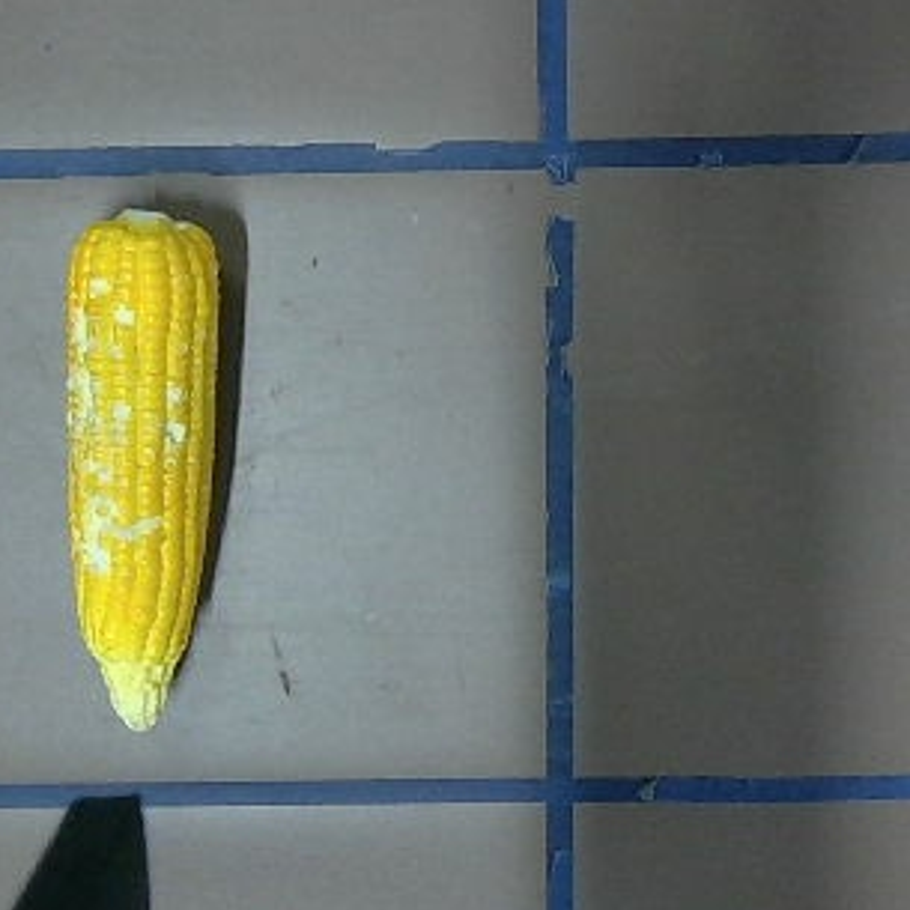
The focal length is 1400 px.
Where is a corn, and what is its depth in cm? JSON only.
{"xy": [138, 299], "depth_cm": 44.2}
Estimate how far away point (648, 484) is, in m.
0.494
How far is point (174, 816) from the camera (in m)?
0.519
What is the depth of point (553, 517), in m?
0.497
